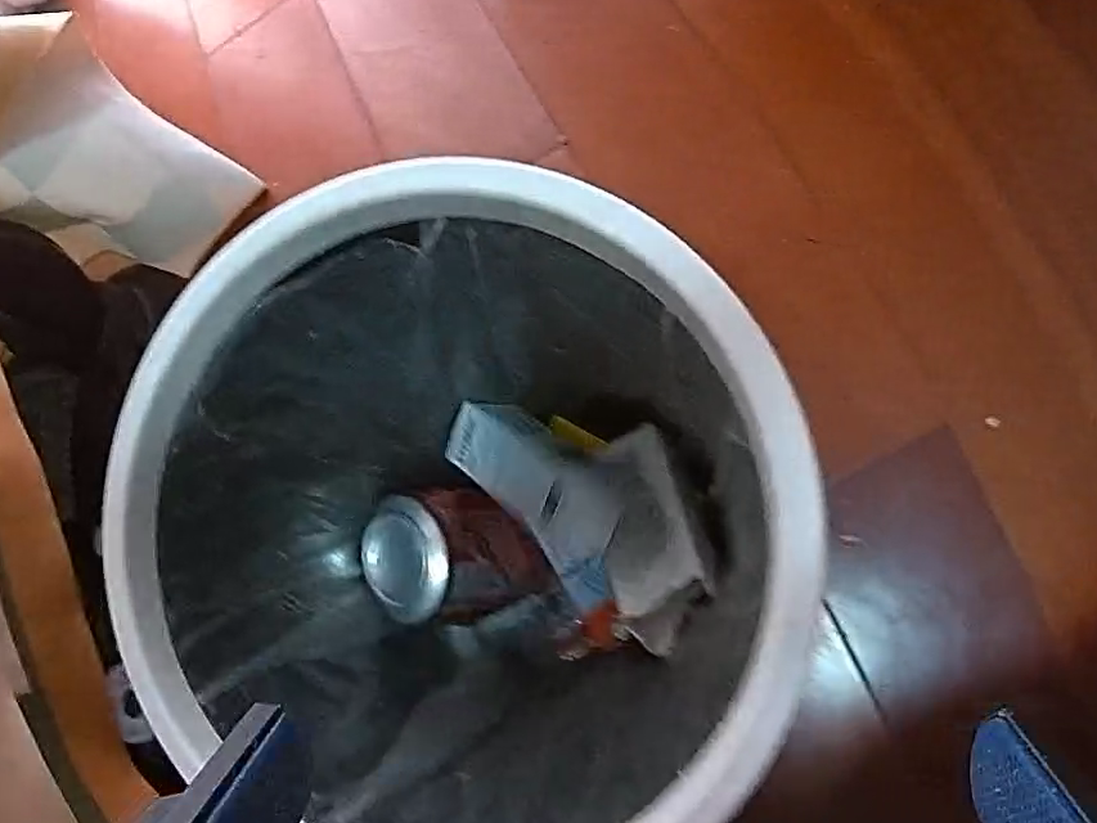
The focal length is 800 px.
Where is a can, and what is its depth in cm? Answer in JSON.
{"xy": [441, 554], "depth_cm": 37.4}
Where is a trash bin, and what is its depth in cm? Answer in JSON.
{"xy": [506, 792], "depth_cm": 30.0}
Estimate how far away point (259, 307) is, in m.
0.259
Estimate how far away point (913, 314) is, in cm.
48.1
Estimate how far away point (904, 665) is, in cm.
47.0
